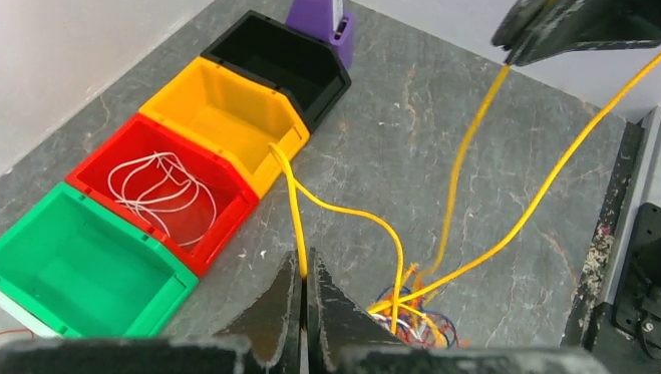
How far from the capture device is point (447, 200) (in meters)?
0.592

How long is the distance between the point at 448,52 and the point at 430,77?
7.4 centimetres

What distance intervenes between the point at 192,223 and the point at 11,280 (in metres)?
0.198

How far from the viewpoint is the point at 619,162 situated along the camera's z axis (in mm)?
671

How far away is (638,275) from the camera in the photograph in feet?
1.790

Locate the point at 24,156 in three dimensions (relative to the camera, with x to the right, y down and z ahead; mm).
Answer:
(-415, -41, 565)

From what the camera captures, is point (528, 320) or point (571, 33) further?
point (528, 320)

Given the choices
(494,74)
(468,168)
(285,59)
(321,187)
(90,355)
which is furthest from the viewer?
(494,74)

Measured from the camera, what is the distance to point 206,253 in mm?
475

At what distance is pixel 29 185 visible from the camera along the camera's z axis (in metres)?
0.542

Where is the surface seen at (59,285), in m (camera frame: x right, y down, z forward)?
(-0.311, 0.113, 0.474)

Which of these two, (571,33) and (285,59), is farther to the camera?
(285,59)

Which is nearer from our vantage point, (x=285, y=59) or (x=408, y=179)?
(x=408, y=179)

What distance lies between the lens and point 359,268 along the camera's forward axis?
1.728 ft

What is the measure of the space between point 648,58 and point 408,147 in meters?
0.398

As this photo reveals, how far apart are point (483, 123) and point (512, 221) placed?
0.546 feet

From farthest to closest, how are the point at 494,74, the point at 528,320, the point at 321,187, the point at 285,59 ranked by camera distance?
the point at 494,74, the point at 285,59, the point at 321,187, the point at 528,320

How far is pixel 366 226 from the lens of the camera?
55.9 cm

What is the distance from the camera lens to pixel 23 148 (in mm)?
565

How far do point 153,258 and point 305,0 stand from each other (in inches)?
15.78

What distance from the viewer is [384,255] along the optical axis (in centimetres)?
54.0

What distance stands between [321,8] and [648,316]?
0.566 meters

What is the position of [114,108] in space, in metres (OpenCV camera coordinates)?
(-0.317, -0.115, 0.623)
